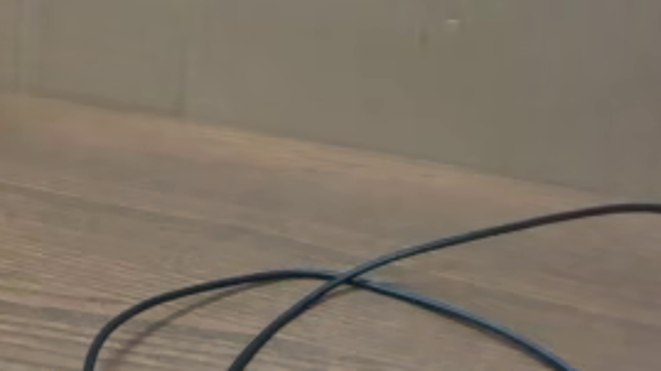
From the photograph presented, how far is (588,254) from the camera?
551 mm

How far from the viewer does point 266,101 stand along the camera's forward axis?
63.8 cm

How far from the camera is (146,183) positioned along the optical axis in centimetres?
54.0

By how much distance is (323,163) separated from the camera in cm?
61.2

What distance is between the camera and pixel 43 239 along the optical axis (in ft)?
1.499

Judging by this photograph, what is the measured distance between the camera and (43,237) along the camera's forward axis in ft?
1.508

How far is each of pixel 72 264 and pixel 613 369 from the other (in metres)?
0.292

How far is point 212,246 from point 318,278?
0.217 feet

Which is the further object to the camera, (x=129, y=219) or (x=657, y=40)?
(x=657, y=40)

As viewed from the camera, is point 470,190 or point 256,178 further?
point 470,190

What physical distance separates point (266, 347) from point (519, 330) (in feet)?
0.470

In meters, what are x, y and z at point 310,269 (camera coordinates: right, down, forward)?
(-0.013, 0.049, 0.479)

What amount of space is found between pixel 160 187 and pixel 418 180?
19.4 cm

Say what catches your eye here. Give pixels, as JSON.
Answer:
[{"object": "cable", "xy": [239, 364]}]

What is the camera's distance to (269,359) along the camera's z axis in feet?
1.314

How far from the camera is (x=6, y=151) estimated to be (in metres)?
0.548

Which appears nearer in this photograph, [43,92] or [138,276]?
[138,276]

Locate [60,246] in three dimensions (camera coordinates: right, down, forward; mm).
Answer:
(-159, 37, 452)
